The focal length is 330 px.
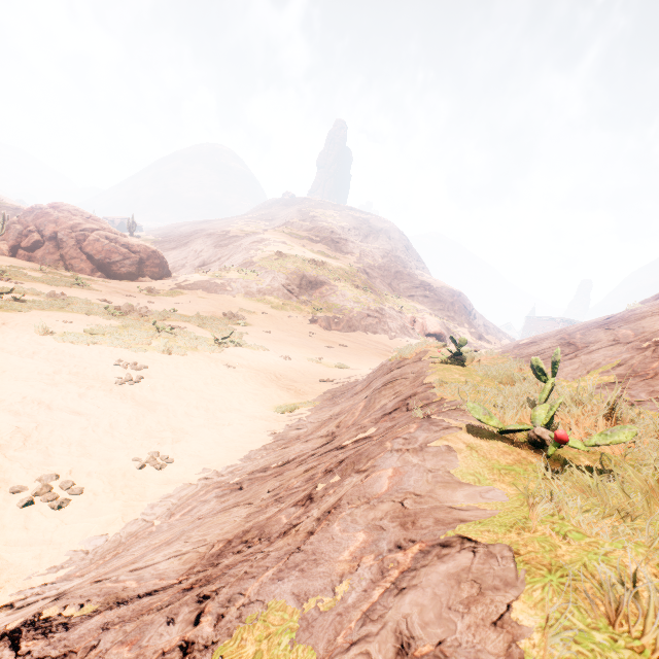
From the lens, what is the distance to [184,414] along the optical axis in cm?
672

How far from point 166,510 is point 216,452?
1496mm

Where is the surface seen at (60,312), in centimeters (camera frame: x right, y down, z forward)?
(-1000, -63, 1224)

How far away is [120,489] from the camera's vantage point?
13.4ft

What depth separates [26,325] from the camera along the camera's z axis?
32.1 ft

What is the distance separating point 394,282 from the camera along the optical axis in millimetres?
56188

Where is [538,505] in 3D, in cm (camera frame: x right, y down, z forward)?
(64, 54, 101)

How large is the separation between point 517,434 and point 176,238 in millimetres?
67777

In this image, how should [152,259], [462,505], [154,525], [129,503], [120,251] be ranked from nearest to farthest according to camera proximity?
[462,505], [154,525], [129,503], [120,251], [152,259]

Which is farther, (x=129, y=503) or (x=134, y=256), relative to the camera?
(x=134, y=256)

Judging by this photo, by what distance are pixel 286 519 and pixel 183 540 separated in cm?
117

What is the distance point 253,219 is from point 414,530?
75001 millimetres

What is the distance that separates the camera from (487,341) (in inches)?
2140

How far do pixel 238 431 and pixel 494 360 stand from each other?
5.20 m

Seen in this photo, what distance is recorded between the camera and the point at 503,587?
814 millimetres

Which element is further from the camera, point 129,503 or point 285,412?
point 285,412

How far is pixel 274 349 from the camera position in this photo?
15430mm

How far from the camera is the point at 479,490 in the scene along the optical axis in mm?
1398

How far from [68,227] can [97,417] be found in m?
26.3

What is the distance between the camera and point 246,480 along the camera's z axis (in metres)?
3.70

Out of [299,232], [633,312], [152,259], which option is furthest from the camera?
[299,232]

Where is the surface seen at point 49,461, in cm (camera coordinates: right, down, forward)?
(-379, 179, 447)

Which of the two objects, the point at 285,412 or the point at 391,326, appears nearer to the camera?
the point at 285,412
